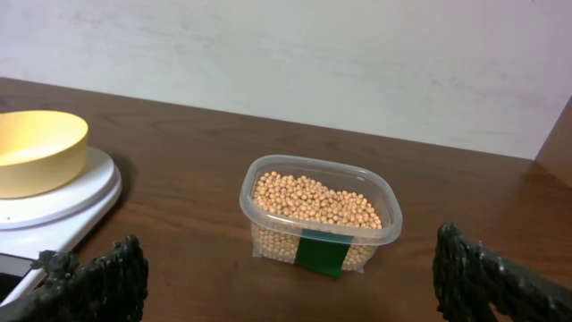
- depth of the green label at (323, 252): 27.3 centimetres
- the green label at (323, 252) side-to-side offset: 3.7 centimetres to the right
